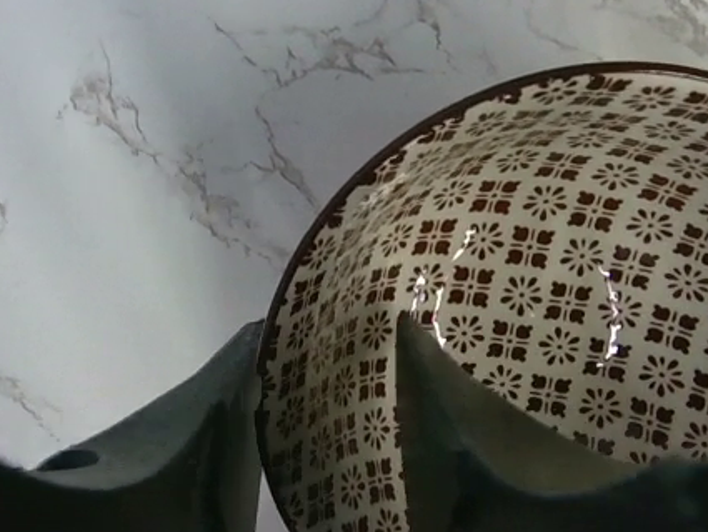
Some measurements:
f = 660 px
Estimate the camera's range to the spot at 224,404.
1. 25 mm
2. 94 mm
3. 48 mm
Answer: 2. 94 mm
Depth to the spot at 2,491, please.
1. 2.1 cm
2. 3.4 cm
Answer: 2. 3.4 cm
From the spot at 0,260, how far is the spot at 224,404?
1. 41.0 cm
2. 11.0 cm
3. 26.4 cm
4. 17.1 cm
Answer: 2. 11.0 cm
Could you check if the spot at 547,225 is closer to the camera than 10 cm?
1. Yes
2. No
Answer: 2. No
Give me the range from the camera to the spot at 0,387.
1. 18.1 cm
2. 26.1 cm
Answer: 1. 18.1 cm
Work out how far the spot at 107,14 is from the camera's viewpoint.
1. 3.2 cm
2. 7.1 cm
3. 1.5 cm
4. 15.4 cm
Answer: 4. 15.4 cm
